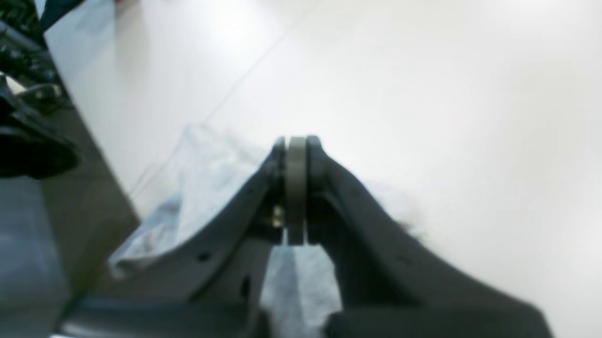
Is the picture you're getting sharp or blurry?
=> It's rather blurry, with soft edges throughout.
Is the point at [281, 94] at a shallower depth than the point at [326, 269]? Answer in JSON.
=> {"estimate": false}
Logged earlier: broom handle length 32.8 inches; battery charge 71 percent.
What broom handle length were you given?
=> 32.8 inches
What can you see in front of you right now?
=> I can see a crumpled pale blue-grey cloth on a white surface, black gripper parts at the bottom, and some dark objects at the left.
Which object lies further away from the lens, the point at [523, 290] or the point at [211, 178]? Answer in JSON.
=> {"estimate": "point at [211, 178]"}
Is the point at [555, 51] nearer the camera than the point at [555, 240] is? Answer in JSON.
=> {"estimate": false}
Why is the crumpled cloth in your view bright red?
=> The crumpled cloth isn't red; it's a pale blue-grey.
